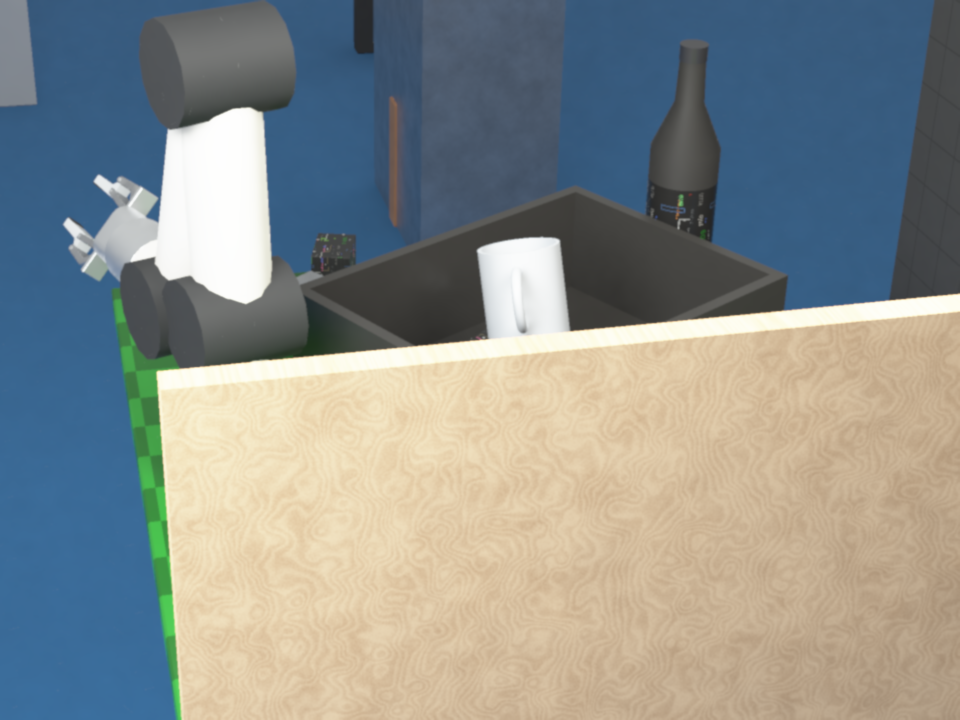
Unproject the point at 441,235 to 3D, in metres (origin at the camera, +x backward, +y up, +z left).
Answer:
(-1.858, 0.130, 0.040)

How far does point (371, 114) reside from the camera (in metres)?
4.68

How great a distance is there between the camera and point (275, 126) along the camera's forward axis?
459.2cm

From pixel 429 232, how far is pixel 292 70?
2304 millimetres

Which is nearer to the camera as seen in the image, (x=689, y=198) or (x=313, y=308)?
(x=313, y=308)

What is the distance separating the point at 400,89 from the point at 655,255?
204.1cm

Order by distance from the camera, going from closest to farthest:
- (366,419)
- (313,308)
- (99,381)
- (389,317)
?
1. (366,419)
2. (313,308)
3. (389,317)
4. (99,381)

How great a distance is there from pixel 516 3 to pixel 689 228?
1785 millimetres

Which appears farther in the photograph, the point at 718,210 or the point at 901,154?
the point at 901,154

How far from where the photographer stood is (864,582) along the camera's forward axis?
1.13 m

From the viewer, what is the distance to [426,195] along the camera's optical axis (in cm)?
375.8

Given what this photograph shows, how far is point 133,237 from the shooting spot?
5.677 feet

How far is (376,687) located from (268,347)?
57.7cm

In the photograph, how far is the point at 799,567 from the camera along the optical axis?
3.640 feet

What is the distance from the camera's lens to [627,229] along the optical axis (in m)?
1.93

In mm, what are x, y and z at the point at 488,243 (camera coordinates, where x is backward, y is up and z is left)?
(-1900, 125, -9)

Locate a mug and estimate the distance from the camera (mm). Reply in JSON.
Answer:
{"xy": [523, 288], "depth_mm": 1708}

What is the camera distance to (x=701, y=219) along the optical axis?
1.92 m
